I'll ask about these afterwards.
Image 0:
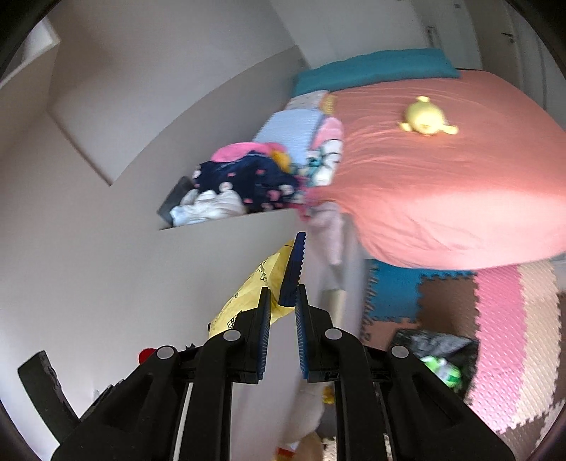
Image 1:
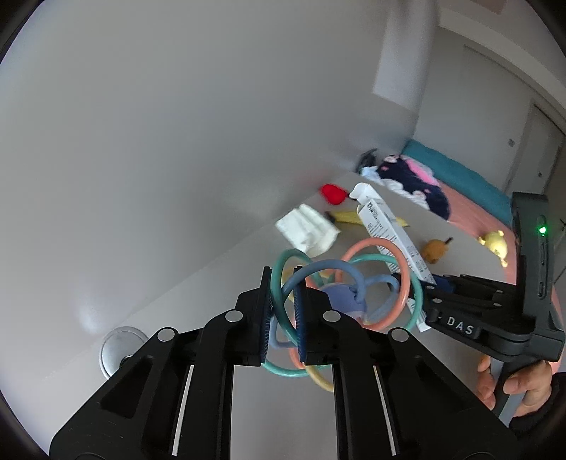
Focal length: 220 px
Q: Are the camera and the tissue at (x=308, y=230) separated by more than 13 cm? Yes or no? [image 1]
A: yes
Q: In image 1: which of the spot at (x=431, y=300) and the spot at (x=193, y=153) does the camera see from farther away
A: spot at (x=193, y=153)
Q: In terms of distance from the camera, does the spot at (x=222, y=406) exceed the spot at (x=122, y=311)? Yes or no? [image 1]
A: no
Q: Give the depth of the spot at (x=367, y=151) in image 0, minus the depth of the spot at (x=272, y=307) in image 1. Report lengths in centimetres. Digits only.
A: 69.9
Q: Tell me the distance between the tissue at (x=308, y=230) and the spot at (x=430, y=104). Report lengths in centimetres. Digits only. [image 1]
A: 297.2
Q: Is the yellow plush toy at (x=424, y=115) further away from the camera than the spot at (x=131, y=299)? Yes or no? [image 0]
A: yes
